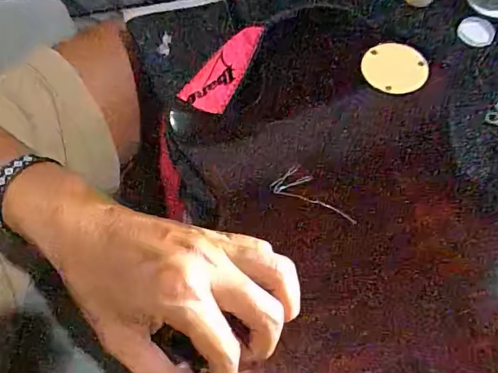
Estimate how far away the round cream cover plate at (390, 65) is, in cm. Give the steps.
Opposite edges: (360, 68), (429, 68)
Real size ≈ 5.6 cm
Apparent size = 429 − 360 = 69 px
Focal length ≈ 460 px
Depth = focal length × real size / apparent size = 460 × 5.6 / 69 = 37.3 cm
